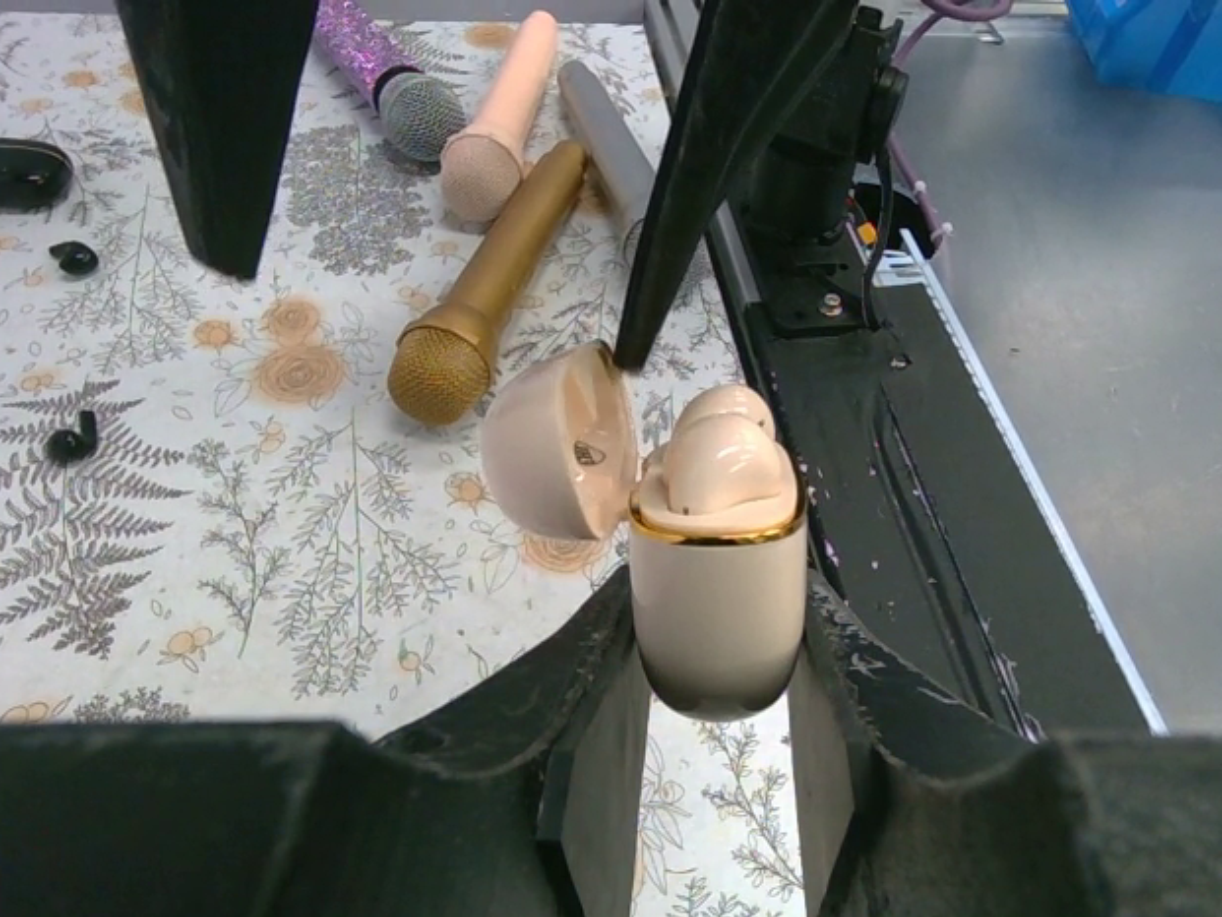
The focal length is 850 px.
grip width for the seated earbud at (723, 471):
0.015 metres
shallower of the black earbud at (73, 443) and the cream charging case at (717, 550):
the cream charging case
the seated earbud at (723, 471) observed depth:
0.102 metres
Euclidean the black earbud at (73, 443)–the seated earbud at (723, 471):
0.416 metres
